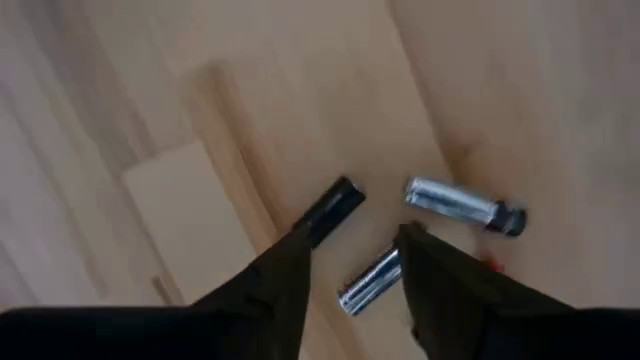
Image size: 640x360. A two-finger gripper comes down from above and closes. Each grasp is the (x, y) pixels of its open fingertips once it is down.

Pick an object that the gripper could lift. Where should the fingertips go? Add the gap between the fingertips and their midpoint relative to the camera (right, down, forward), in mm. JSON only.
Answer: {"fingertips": [[447, 242], [478, 163]], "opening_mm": 35, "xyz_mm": [59, 9, 135]}

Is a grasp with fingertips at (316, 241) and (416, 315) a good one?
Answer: No

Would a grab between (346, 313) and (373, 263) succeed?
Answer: No

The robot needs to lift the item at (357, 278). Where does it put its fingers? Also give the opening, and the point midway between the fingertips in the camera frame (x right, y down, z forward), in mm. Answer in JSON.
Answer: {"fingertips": [[335, 249], [397, 314]], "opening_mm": 42, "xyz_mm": [20, 44, 144]}

